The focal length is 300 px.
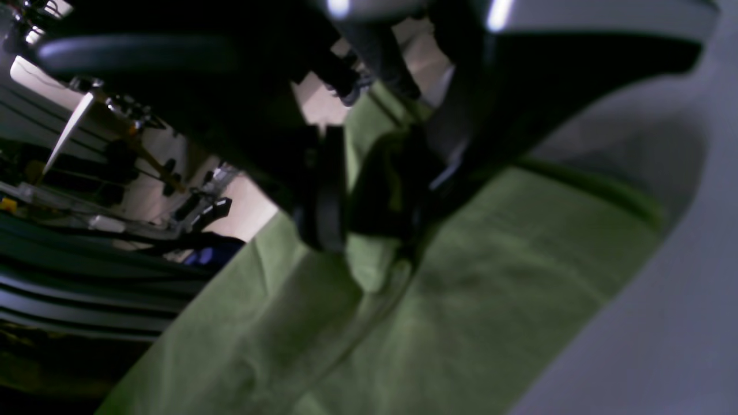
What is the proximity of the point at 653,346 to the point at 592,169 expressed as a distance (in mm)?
51

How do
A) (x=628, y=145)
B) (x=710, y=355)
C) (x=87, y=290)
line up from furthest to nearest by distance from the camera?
(x=87, y=290) → (x=628, y=145) → (x=710, y=355)

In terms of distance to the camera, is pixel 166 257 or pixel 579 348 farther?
pixel 166 257

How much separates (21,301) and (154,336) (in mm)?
114

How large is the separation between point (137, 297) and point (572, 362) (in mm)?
335

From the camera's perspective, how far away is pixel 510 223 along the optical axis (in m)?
0.100

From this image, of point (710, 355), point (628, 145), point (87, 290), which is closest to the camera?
point (710, 355)

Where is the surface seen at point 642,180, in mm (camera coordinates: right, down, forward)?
(80, -7, 90)

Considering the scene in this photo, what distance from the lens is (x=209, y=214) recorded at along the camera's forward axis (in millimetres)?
1884

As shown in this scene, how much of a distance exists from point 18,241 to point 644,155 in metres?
0.398

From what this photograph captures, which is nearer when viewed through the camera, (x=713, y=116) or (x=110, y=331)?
(x=713, y=116)

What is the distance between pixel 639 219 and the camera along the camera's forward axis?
8.4 cm

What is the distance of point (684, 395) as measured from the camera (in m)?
0.068

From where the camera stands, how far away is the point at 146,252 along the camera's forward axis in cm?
32.5

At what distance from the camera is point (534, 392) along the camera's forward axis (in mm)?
86

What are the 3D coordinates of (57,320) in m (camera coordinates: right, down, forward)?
(-0.264, 0.097, 0.258)

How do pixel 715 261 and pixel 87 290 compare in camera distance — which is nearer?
pixel 715 261

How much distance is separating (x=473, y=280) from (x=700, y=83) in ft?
0.303

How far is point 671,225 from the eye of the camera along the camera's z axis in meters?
0.083

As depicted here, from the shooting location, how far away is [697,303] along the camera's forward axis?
2.90 inches

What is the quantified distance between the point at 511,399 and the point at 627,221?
5.8 centimetres

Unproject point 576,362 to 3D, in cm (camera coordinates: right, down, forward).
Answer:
(5.6, 4.2, 8.4)

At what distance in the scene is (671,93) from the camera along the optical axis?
0.311 feet
